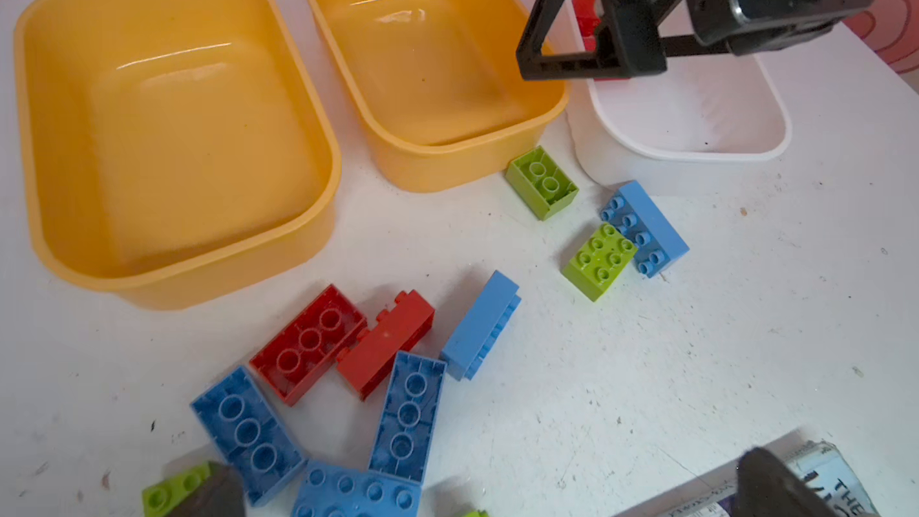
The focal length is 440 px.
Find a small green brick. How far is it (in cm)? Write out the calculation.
Pixel: (541, 181)
Edge pixels: (521, 199), (559, 167)
Span in the image = sqrt((559 - 521)**2 + (199 - 167)**2) = 50 px
True span ~ 4.1 cm
Depth = focal length * true span / span in the image = 440 * 4.1 / 50 = 36.1 cm
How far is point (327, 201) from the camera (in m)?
0.257
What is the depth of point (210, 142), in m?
0.338
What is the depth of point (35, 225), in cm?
22.6
